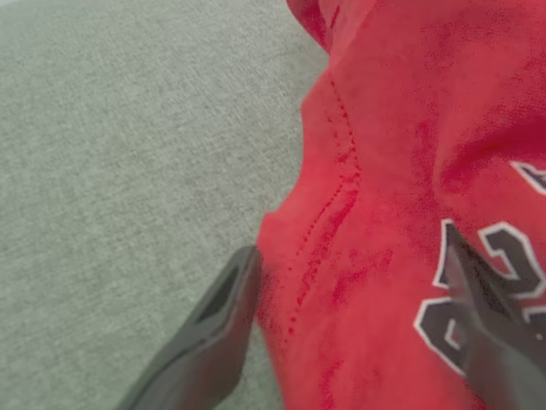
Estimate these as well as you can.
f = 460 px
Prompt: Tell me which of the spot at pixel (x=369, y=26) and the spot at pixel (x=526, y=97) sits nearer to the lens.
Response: the spot at pixel (x=526, y=97)

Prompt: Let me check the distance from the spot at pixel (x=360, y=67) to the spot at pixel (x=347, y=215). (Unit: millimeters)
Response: 36mm

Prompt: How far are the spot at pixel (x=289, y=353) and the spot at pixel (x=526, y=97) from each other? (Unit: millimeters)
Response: 74mm

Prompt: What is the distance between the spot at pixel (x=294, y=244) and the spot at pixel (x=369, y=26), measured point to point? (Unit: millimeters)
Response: 55mm

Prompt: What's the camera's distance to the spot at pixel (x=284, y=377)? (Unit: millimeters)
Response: 98mm

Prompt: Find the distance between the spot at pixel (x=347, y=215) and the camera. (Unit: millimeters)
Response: 112mm

